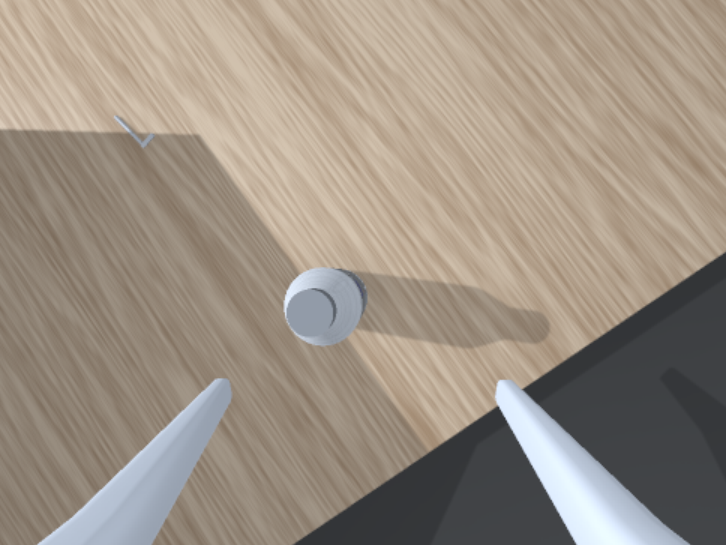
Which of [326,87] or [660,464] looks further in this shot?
[326,87]

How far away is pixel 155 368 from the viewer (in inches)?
12.86

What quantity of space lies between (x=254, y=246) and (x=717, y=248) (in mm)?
448

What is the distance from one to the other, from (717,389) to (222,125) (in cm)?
49.2

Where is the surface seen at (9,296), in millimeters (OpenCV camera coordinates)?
(-408, 28, 340)

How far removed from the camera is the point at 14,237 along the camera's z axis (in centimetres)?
33.9

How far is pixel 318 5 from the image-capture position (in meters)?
0.315

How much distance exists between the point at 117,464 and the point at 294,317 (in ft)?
1.074

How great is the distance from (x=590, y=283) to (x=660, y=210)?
9.3 cm

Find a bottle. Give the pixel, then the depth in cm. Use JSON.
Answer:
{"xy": [320, 308], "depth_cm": 18.7}

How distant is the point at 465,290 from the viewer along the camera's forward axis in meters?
0.303

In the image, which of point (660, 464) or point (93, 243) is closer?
point (660, 464)

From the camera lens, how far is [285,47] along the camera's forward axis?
0.317 metres

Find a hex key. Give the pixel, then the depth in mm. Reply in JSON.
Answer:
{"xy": [143, 143], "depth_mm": 324}

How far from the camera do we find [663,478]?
202 millimetres

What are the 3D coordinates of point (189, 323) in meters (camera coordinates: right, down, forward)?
(-0.189, 0.056, 0.324)

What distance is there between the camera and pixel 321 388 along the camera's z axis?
0.313 metres

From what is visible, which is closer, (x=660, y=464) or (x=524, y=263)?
(x=660, y=464)

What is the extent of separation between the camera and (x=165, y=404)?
0.326 meters
